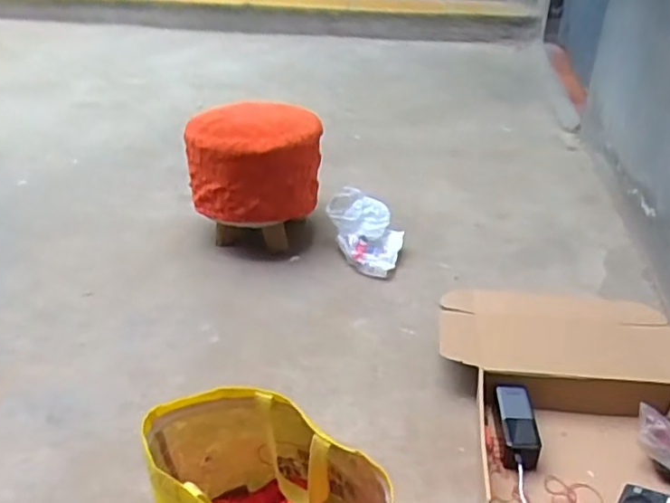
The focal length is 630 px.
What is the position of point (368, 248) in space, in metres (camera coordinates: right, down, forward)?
(0.074, -0.007, 1.395)

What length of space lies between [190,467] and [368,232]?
2.385 ft

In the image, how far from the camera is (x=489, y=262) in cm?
139.9

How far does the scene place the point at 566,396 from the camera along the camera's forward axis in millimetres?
1003

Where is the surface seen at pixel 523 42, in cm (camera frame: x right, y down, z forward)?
(71.5, -79.2, 235.2)

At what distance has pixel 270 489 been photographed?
2.591ft

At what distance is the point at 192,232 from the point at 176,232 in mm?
34

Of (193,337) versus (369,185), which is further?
(369,185)

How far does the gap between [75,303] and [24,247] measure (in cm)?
31.3

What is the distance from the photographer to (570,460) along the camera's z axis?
938 millimetres

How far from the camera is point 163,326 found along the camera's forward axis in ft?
4.070

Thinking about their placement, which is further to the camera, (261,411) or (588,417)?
(588,417)

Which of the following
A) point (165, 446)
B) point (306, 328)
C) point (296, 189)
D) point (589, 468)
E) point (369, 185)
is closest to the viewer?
point (165, 446)

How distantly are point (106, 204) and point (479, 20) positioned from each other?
1731 millimetres

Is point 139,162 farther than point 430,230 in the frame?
Yes

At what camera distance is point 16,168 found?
1856 millimetres

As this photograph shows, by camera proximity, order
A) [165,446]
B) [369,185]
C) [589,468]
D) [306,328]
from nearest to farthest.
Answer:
[165,446] < [589,468] < [306,328] < [369,185]

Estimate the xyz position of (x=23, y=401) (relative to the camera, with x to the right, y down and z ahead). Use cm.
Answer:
(-51.5, 24.8, 108.5)

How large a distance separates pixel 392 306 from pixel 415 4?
6.008 feet

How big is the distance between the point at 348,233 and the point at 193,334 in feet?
1.318

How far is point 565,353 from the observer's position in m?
1.191

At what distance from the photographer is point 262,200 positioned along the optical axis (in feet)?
4.351

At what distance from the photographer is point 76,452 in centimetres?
99.8
